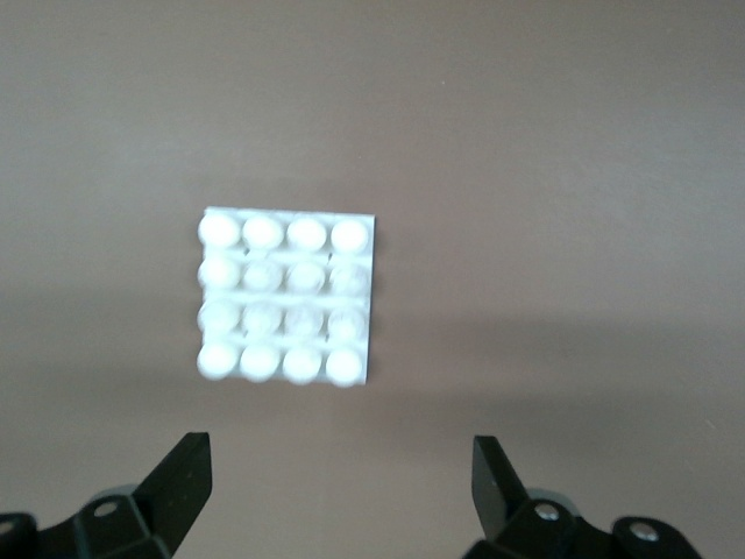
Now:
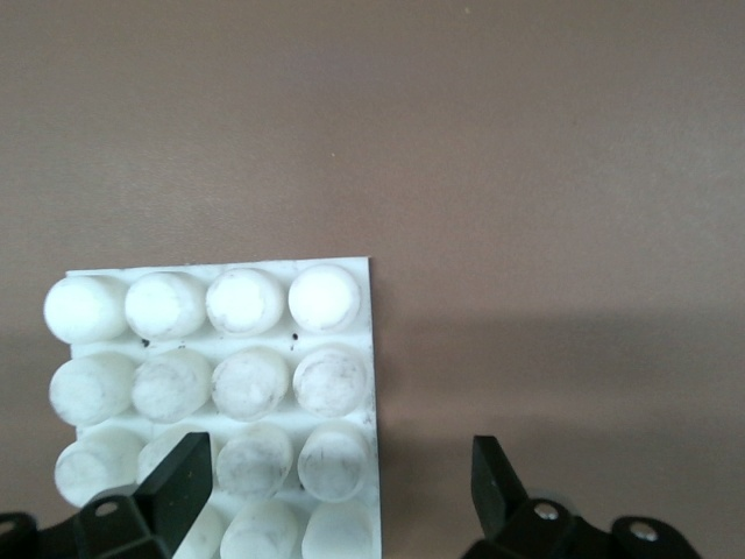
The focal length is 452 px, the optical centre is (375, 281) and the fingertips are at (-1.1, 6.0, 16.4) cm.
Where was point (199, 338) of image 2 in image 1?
[281, 250]
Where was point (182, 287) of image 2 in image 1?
[274, 224]
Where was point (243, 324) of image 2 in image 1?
[305, 247]
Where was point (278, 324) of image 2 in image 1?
[322, 247]
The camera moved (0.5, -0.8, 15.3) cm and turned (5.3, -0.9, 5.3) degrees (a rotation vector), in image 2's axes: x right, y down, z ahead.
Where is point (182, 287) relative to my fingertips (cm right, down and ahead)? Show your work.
Match in image 1: (274, 224)
Lens distortion: small
With the camera's turn undone = (274, 224) rotated by (-5.3, 0.9, -5.3) degrees = (279, 275)
Parallax in x = 279 - 182 = 97 px
Pixels from centre = 279 - 375 = -96 px
Depth = (focal length * move right - pixels from centre * move ahead) / parallax = (452 * 0.5 - (-96) * 15.3) / 97 = (226 - (-1468.8)) / 97 = 1694.8 / 97 = 17.5 cm
Right of the camera = (x - centre x) * depth / focal length = (182 - 375) * 17.5 / 452 = -7.5 cm
Down from the camera = (y - centre y) * depth / focal length = (287 - 281) * 17.5 / 452 = 0.2 cm
From the fingertips = (right, down, depth) - fingertips = (-7.5, 0.2, 17.5) - (-1.1, 6.0, 16.4) = (-6.4, -5.8, 1.1) cm
Between the fingers? no
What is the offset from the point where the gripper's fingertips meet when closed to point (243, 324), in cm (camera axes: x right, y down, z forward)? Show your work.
Match in image 1: (305, 247)
Lens distortion: small
With the camera's turn undone = (305, 247) rotated by (-5.3, 0.9, -5.3) degrees = (311, 295)
Parallax in x = 311 - 243 = 68 px
Pixels from centre = 311 - 375 = -64 px
Depth = (focal length * move right - pixels from centre * move ahead) / parallax = (452 * 0.5 - (-64) * 15.3) / 68 = (226 - (-979.2)) / 68 = 1205.2 / 68 = 17.7 cm
Right of the camera = (x - centre x) * depth / focal length = (243 - 375) * 17.7 / 452 = -5.2 cm
Down from the camera = (y - centre y) * depth / focal length = (324 - 281) * 17.7 / 452 = 1.7 cm
From the fingertips = (right, down, depth) - fingertips = (-5.2, 1.7, 17.7) - (-1.1, 6.0, 16.4) = (-4.1, -4.3, 1.3) cm
Between the fingers? no
